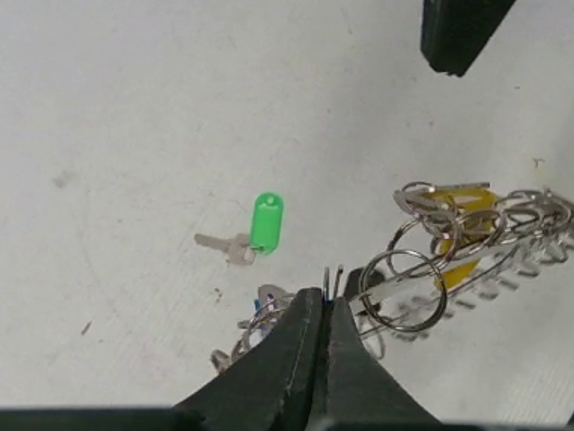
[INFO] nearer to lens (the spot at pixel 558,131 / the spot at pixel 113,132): the spot at pixel 558,131
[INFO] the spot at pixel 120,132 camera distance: 0.52 m
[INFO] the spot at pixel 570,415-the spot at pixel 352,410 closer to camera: the spot at pixel 352,410
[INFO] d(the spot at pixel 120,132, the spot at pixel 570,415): 0.42 m
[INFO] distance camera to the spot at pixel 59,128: 0.54 m
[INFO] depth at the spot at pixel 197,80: 0.51 m
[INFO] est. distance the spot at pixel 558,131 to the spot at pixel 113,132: 0.36 m
